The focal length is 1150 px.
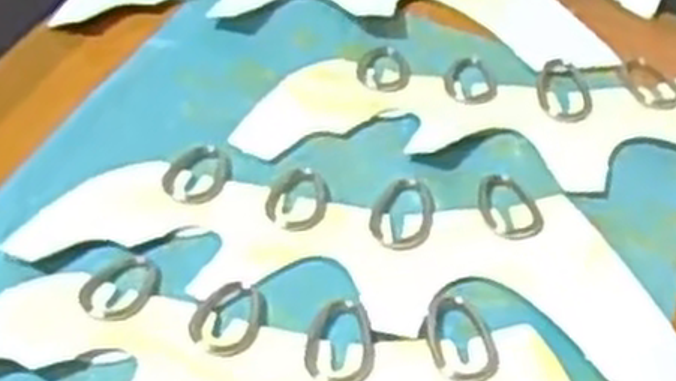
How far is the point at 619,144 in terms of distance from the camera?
418mm

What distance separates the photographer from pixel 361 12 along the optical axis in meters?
0.46

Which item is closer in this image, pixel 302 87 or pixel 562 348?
pixel 562 348

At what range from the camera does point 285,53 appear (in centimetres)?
45.1

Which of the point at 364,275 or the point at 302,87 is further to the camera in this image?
the point at 302,87

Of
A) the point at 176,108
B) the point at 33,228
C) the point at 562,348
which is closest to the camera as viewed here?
the point at 562,348

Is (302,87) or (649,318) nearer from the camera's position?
(649,318)

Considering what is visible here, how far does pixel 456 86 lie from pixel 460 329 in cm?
11.9

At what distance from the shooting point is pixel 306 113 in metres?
0.42

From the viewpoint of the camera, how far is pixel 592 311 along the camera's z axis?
1.177 ft

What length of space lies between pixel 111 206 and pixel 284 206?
0.185ft

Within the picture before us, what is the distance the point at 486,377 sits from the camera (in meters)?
0.34

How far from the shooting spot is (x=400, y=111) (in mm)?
427

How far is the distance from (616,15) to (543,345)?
185 millimetres

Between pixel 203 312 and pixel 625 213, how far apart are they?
0.15m

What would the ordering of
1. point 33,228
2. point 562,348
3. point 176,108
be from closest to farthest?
point 562,348 < point 33,228 < point 176,108

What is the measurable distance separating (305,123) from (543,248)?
0.10 metres

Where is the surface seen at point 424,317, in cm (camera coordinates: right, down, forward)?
(2.7, 3.9, 35.8)

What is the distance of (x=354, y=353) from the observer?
0.35m

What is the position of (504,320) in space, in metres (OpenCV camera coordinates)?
(0.052, 0.040, 0.357)

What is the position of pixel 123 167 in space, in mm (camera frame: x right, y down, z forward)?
(-73, -8, 405)

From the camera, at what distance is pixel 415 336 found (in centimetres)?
35.3

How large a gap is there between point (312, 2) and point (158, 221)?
0.429 ft
